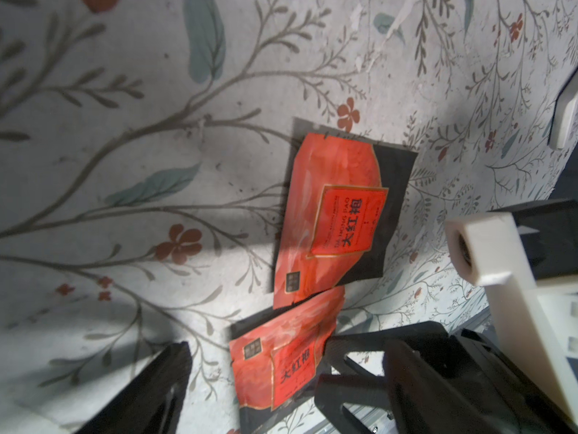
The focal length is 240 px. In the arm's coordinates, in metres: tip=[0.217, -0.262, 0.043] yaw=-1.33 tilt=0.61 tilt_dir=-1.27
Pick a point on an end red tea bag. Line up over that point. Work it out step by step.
End red tea bag: pixel (350, 177)
Where the gripper would land: (248, 306)
Error right in the image ≈ 0.056 m
Error up in the image ≈ 0.052 m
Image right, in the arm's axes = (cos(yaw), sin(yaw)) = (cos(-1.33), sin(-1.33)) = (0.238, -0.971)
Image up, in the arm's axes = (-sin(yaw), cos(yaw)) = (0.971, 0.238)
Move = error right * image right + error up * image up = 0.056 * (0.238, -0.971) + 0.052 * (0.971, 0.238) = (0.064, -0.042) m
Target = tip + move = (0.217, -0.262) + (0.064, -0.042) = (0.281, -0.304) m
Distance to move = sqrt(0.064^2 + (-0.042)^2) = 0.077 m
Already lined up (within 0.02 m)? 0.077 >= 0.02, so no
